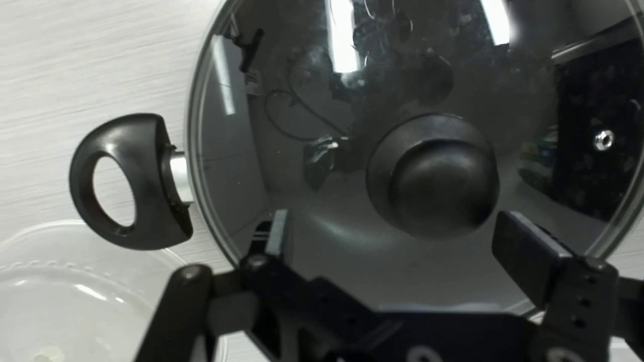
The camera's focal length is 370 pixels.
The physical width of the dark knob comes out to 55 mm.
